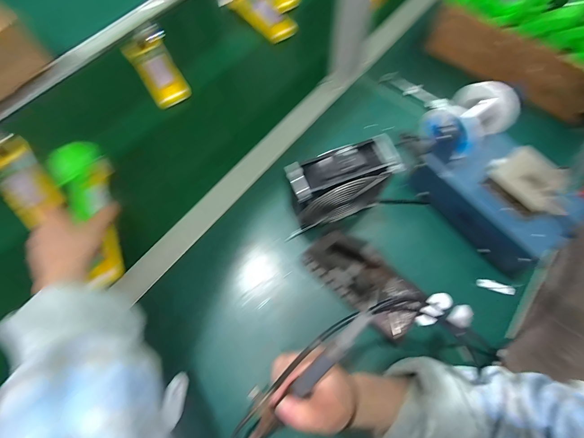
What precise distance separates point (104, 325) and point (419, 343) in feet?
1.090

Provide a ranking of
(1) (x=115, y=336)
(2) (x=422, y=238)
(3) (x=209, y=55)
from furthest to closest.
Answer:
(3) (x=209, y=55), (2) (x=422, y=238), (1) (x=115, y=336)

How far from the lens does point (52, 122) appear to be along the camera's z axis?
0.455 meters

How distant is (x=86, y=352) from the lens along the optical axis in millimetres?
203

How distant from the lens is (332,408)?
0.244m

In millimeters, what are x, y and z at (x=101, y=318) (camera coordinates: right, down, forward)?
(-155, 81, 227)

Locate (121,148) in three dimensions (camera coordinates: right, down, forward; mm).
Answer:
(-291, -120, 477)

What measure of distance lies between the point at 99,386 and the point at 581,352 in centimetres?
146.6

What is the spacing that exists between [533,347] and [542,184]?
39.02 inches

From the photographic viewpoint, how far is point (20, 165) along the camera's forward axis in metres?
0.431

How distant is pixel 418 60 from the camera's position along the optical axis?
49.0 cm

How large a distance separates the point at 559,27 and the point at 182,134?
24.01 inches

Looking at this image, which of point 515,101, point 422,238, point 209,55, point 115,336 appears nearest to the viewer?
point 115,336

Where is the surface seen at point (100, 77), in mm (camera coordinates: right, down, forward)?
(-330, -244, 481)

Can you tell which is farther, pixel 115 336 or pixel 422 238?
pixel 422 238

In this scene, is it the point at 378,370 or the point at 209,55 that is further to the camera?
the point at 209,55

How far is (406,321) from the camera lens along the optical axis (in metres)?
0.349

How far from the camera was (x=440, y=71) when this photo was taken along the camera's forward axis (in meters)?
0.497

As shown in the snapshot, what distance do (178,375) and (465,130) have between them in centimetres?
42.7

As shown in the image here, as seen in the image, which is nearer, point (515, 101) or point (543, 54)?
point (515, 101)

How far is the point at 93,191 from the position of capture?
1.145 ft

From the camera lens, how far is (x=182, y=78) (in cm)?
50.1

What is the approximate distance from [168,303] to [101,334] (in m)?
0.141
